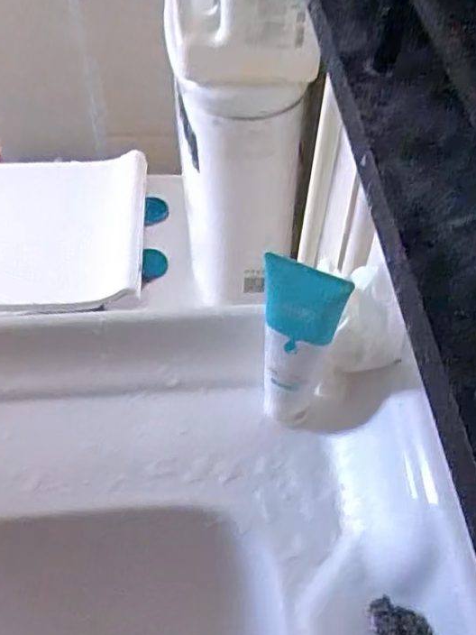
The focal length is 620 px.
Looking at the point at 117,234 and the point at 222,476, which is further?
the point at 117,234

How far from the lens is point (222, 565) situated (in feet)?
1.441

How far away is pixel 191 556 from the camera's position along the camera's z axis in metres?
0.444

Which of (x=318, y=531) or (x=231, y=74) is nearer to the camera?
(x=318, y=531)

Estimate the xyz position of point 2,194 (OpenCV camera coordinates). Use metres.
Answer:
(-0.517, -0.265, 1.434)

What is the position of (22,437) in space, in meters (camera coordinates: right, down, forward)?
(-0.174, 0.098, 0.503)

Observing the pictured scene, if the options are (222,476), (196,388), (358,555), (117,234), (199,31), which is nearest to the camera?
(358,555)

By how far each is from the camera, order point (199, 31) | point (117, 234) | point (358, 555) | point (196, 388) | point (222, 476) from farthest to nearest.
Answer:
1. point (117, 234)
2. point (199, 31)
3. point (196, 388)
4. point (222, 476)
5. point (358, 555)

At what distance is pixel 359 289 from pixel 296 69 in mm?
380

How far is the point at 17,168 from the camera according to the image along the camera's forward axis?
4.554 feet

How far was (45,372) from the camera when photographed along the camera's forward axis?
531 millimetres

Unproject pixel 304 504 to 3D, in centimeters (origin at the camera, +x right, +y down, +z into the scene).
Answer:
(5.1, 14.5, 46.3)

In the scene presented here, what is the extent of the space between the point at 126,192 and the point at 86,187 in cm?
9.5

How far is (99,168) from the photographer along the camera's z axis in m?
1.331

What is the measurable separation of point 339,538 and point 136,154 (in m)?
1.029

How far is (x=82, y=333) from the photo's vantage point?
21.01 inches

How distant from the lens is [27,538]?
17.69 inches

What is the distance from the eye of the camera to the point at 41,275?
1.524m

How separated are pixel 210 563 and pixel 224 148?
0.555 m

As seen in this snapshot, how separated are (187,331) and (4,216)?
1070 millimetres

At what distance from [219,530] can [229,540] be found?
0.011 m

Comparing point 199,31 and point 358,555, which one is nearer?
point 358,555

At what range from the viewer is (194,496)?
1.537 ft
